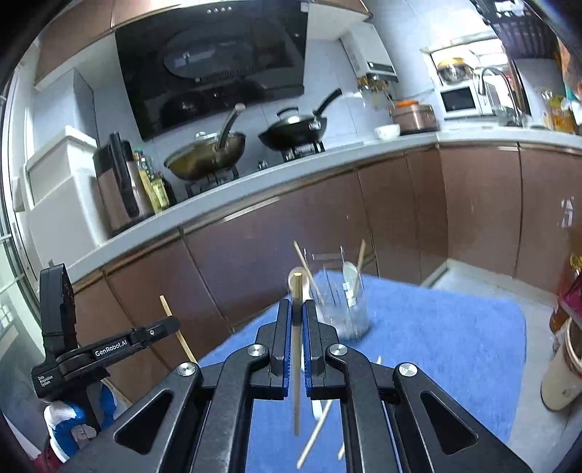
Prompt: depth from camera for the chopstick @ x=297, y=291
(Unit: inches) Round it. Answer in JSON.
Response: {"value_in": 5}

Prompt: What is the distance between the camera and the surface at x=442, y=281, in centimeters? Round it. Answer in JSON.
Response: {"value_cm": 110}

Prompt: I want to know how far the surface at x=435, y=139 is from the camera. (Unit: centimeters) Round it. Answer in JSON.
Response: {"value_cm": 85}

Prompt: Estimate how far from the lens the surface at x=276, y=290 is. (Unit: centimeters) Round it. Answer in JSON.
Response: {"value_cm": 66}

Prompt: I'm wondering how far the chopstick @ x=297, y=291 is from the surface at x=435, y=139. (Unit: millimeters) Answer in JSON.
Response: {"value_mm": 1140}

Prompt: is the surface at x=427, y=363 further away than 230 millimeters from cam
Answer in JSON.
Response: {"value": true}

